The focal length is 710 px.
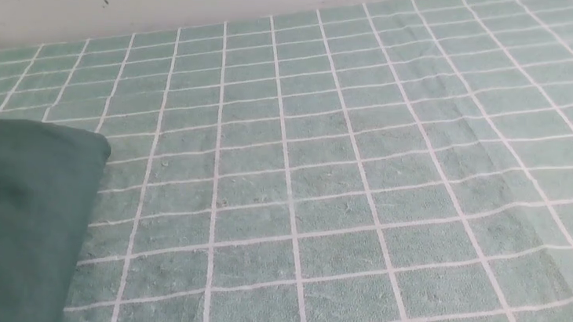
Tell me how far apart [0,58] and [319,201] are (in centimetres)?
44.5

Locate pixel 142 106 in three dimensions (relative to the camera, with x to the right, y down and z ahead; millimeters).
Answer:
(-116, -44, 580)

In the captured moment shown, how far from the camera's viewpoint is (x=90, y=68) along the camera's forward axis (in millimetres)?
672

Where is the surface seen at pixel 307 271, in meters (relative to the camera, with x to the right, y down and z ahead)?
(0.011, 0.058, 0.368)

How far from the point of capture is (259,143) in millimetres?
502

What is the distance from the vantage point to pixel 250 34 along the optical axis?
0.710 m

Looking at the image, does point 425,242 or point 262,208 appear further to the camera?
point 262,208

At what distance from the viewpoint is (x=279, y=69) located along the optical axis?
2.038ft

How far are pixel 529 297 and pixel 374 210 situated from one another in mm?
109

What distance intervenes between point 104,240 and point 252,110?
0.594 ft

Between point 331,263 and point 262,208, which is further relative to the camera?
point 262,208

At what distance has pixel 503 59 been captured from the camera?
588 mm

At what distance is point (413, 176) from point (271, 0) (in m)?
0.366

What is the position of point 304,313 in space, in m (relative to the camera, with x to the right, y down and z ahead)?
(0.009, 0.074, 0.339)

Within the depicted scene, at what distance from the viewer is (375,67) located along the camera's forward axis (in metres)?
0.599

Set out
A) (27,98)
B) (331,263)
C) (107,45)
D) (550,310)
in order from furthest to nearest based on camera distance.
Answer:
(107,45) → (27,98) → (331,263) → (550,310)

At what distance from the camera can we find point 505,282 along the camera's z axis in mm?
343

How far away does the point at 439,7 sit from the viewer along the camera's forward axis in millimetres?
716

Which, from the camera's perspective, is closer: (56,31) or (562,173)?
(562,173)

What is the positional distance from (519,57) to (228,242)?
0.319m

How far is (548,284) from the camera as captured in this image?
1.106ft

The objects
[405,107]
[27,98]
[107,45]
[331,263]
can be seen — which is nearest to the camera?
[331,263]

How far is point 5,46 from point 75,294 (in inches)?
18.37
